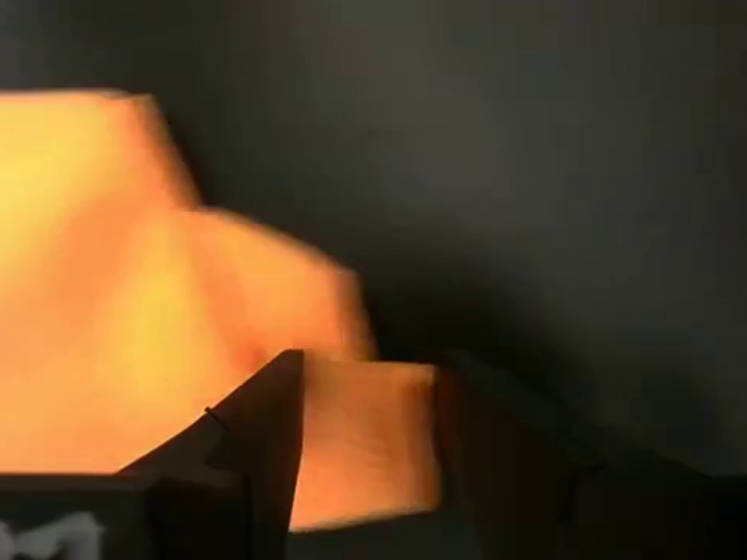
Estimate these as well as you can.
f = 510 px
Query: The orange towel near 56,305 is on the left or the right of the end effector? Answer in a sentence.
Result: To grasp the orange towel near 56,305, the jaws have to slide left.
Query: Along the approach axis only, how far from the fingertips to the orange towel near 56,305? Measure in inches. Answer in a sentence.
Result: Depth-wise, along the approach, the orange towel near 56,305 lies in front of the fingers by 1.2in.
